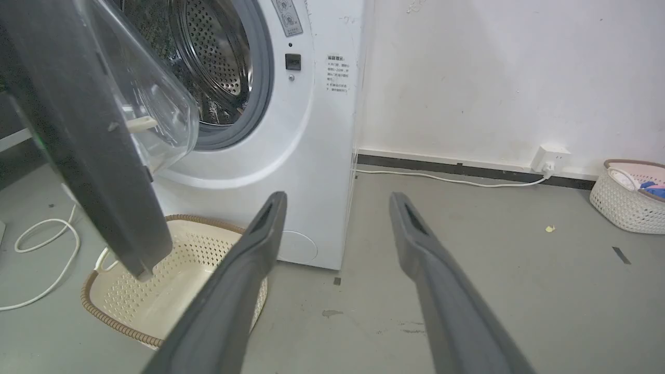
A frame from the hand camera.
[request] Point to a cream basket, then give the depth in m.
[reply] (202,244), 0.599 metres
